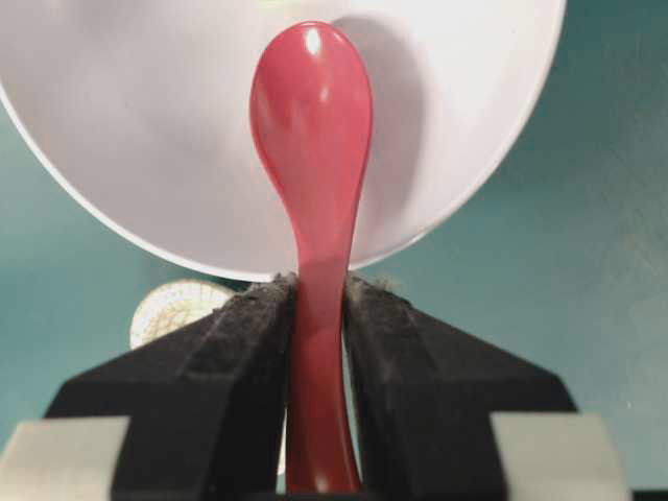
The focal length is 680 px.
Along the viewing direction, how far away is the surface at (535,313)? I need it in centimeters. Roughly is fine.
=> About 25 centimeters from the camera.
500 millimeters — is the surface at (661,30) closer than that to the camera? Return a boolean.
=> True
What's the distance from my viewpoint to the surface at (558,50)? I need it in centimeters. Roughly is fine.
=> 20 centimeters or so.
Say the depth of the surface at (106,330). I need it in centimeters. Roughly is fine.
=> Estimated at 30 centimeters.
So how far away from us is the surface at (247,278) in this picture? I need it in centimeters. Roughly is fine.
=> Somewhere near 18 centimeters.
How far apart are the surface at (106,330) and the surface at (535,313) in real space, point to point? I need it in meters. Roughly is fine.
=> It comes to 0.18 meters.
